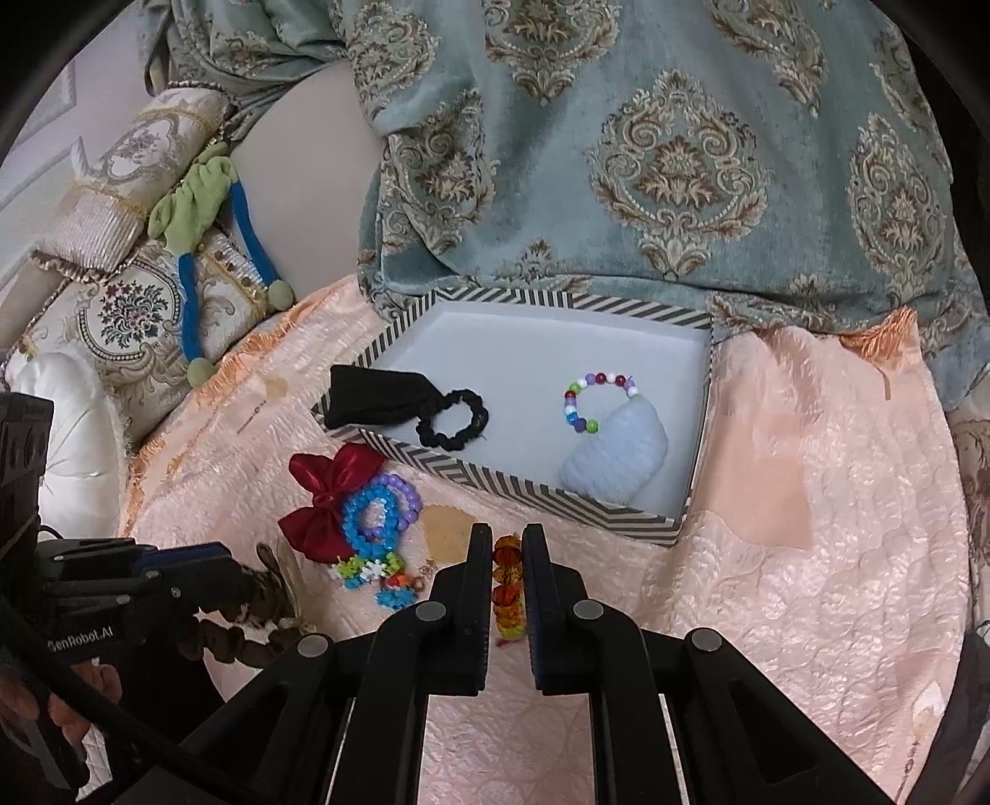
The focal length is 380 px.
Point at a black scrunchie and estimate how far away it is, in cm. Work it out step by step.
Position in the image: (479, 415)
Endpoints: (419, 436), (485, 408)
Size in the image = √((485 − 419)² + (436 − 408)²) = 72 px
Actual size ≈ 6.1 cm
Distance = focal length × actual size / size in the image = 380 × 6.1 / 72 = 32.2 cm
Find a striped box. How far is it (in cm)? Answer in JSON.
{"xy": [624, 521], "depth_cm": 21.4}
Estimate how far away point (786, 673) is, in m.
0.136
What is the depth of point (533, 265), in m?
0.444
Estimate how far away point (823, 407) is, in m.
0.230
